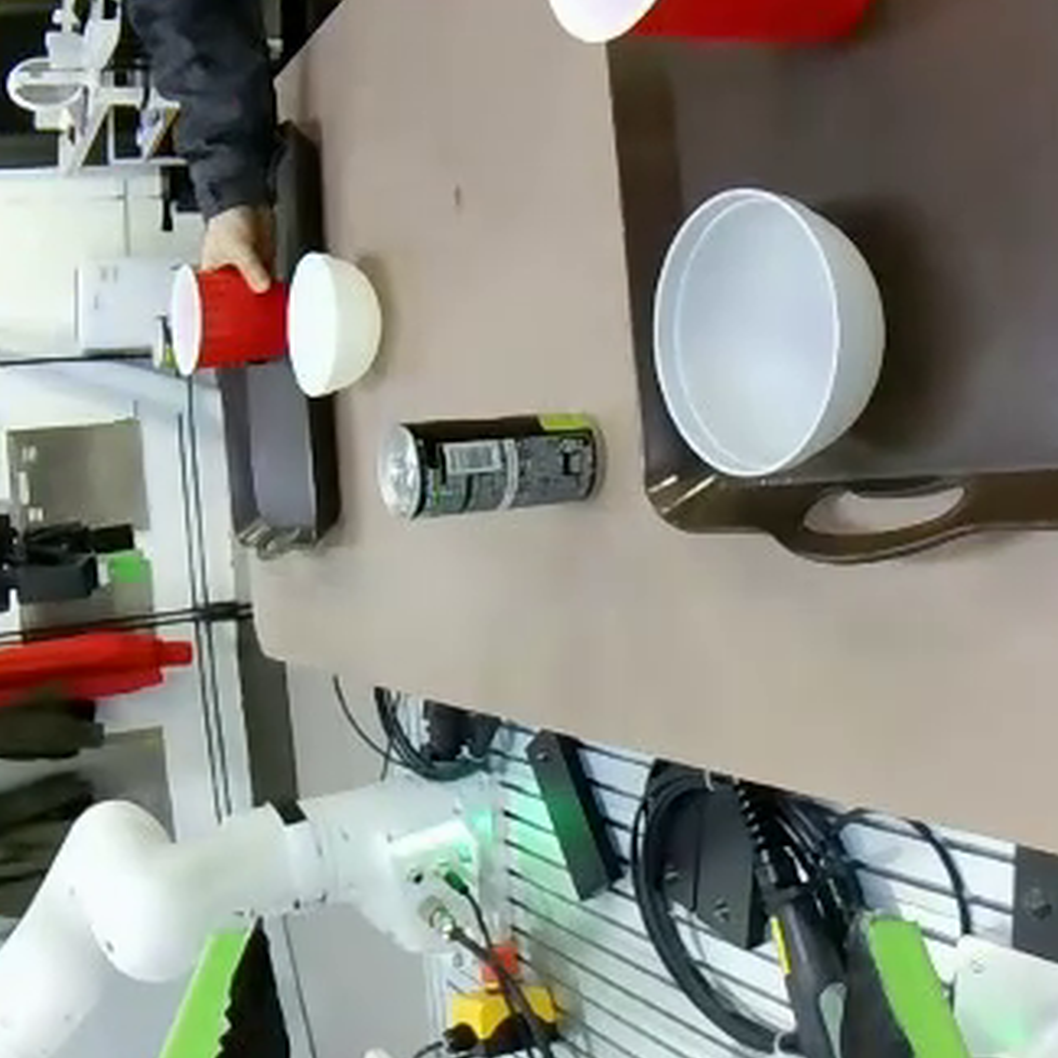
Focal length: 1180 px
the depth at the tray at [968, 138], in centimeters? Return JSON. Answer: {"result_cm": 39.8}
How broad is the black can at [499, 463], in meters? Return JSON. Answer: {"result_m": 0.046}
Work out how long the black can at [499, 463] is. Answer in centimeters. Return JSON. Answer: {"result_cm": 11.9}
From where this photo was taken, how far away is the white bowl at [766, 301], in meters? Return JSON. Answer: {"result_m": 0.483}
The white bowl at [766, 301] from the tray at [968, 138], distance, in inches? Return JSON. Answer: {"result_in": 4.6}
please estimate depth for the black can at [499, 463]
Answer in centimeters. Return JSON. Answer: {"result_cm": 61.4}
